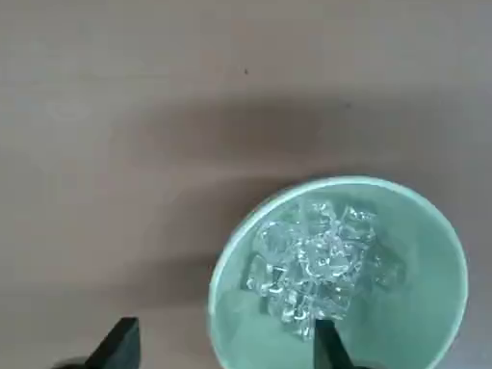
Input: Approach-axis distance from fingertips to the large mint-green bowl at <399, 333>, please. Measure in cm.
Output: around 3.1 centimetres
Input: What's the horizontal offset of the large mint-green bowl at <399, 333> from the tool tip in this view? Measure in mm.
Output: 84 millimetres to the right
